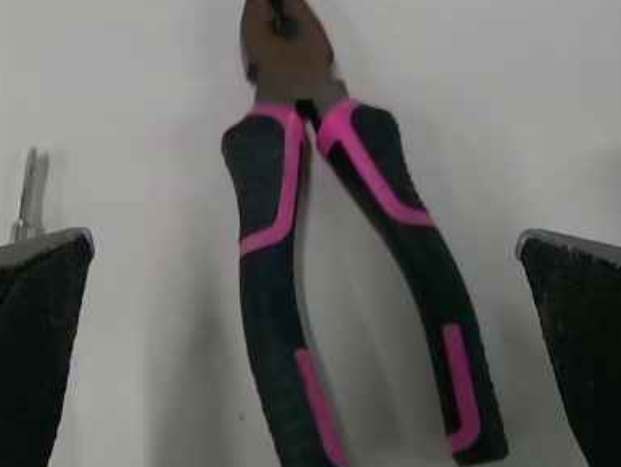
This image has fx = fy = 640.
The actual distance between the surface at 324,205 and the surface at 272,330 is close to 4.6 centimetres.
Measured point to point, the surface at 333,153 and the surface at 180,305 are 5.7 centimetres apart.
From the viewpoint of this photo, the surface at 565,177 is 19.5 centimetres away.
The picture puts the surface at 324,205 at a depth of 17.7 centimetres.
